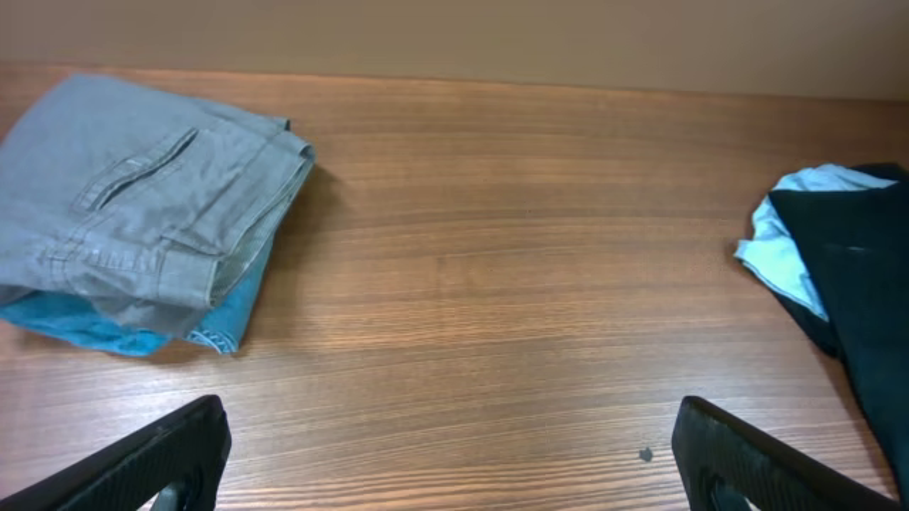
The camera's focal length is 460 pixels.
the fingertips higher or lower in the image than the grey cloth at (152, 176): lower
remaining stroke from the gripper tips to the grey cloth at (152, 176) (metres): 0.312
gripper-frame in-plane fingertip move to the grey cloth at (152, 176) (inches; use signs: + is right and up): (-10.3, -1.5)
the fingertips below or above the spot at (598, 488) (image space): above
